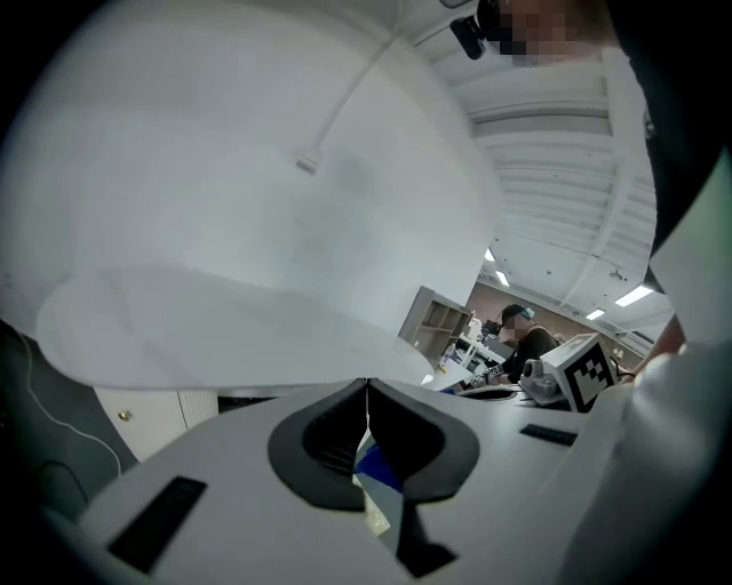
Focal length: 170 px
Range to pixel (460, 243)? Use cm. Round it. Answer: 141 cm
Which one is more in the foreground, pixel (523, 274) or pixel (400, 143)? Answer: pixel (400, 143)
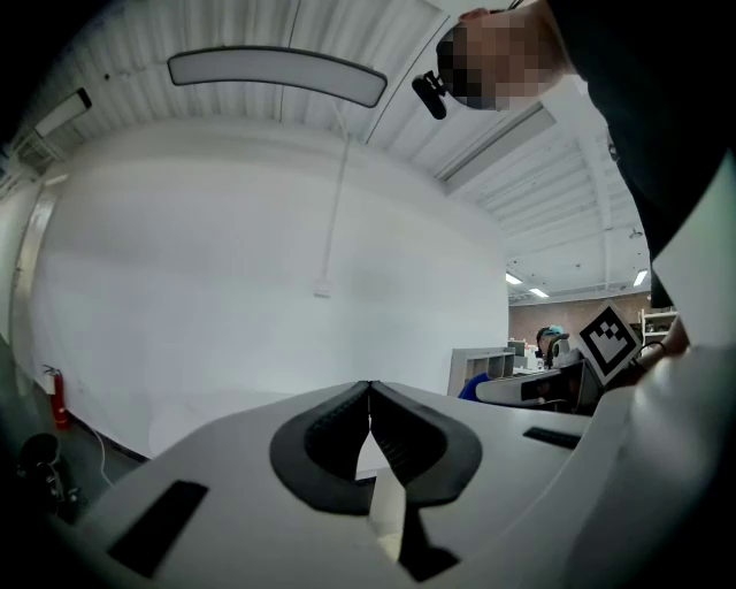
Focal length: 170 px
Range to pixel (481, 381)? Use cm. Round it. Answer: 18 cm
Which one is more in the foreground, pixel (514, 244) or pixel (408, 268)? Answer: pixel (408, 268)
